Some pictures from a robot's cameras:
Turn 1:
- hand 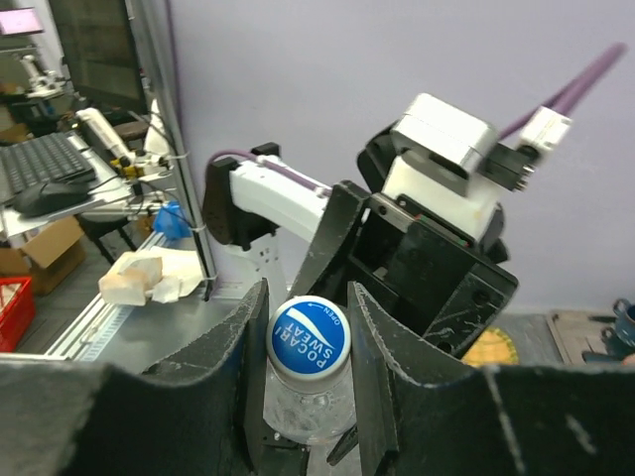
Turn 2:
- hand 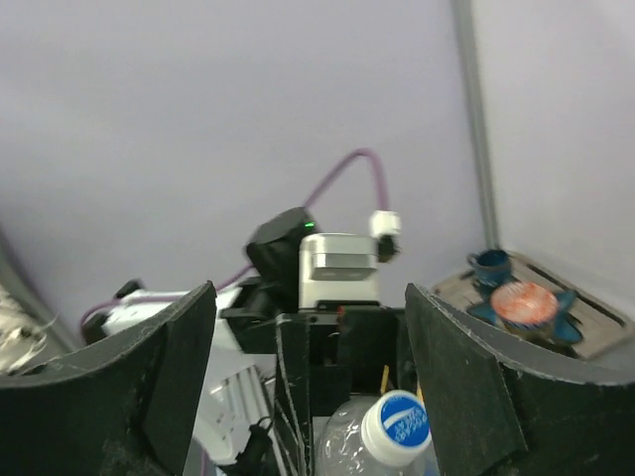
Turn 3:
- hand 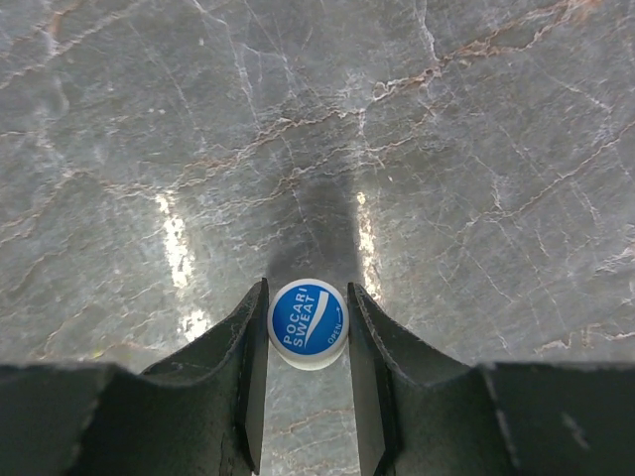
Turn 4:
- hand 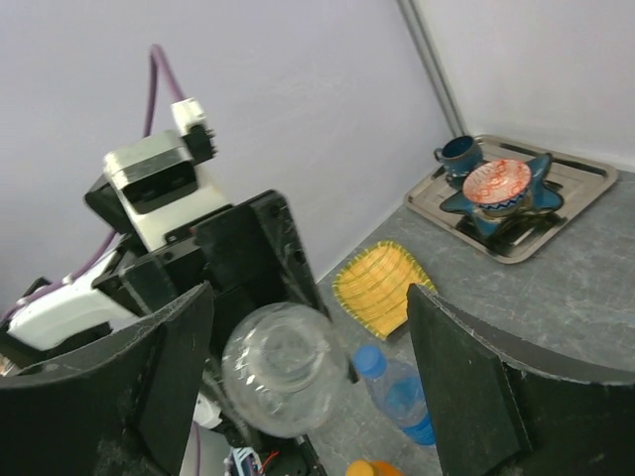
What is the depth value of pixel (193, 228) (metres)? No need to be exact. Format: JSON {"result_m": 0.24}
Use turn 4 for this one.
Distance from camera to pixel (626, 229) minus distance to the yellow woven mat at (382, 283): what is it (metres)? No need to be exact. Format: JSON {"result_m": -0.19}
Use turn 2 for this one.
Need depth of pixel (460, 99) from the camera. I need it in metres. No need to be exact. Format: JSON {"result_m": 0.89}
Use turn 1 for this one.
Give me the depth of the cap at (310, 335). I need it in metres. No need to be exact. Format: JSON {"result_m": 0.11}
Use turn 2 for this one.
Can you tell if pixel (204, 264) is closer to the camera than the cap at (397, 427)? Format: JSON {"result": false}
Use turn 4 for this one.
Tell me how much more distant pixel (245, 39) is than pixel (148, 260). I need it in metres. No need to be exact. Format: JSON {"result_m": 0.49}
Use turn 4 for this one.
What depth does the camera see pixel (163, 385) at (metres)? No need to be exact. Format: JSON {"result_m": 0.10}
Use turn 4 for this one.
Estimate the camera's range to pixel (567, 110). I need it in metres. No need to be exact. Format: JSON {"result_m": 0.70}
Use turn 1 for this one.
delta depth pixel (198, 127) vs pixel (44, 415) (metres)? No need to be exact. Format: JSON {"result_m": 0.75}
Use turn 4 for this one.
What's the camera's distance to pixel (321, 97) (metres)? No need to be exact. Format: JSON {"result_m": 0.82}
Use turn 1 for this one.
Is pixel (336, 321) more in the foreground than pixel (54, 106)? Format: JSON {"result": true}
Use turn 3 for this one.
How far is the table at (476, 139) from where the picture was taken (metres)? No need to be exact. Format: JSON {"result_m": 0.15}
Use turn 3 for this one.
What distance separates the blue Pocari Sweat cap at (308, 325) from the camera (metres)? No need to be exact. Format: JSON {"result_m": 0.12}
